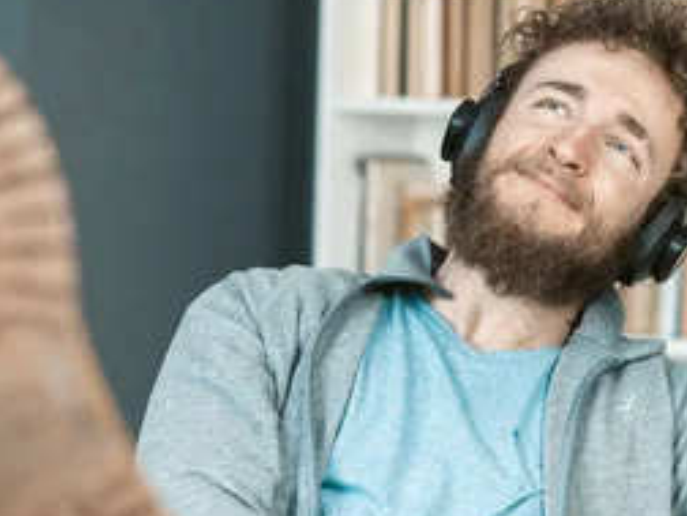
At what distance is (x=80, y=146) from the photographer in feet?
11.8

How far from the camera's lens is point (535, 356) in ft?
6.51

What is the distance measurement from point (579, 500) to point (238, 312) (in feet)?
1.16

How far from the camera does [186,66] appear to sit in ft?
12.7

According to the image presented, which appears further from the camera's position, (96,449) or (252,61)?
(252,61)

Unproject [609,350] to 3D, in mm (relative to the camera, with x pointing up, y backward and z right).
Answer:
(-87, -1951, 249)

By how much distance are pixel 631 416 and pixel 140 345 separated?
6.51 feet

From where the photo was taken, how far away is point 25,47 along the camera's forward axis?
11.3 feet

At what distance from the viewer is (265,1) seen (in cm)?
408

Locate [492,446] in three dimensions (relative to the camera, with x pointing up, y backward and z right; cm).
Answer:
(-17, -191, 14)

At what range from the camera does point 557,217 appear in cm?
203

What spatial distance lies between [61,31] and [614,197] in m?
1.66

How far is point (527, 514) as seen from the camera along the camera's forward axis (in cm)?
187

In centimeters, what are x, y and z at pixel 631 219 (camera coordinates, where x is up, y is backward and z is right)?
(4, -210, 29)

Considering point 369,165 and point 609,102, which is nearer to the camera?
point 609,102

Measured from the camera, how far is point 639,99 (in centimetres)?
215

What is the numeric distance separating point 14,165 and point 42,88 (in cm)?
273

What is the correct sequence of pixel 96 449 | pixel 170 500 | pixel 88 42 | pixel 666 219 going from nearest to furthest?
pixel 96 449
pixel 170 500
pixel 666 219
pixel 88 42

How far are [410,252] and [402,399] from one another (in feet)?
0.67

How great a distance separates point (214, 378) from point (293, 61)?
236cm

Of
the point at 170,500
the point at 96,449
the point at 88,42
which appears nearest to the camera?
the point at 96,449

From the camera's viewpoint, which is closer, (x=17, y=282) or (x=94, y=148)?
(x=17, y=282)

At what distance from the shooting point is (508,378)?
1964 mm
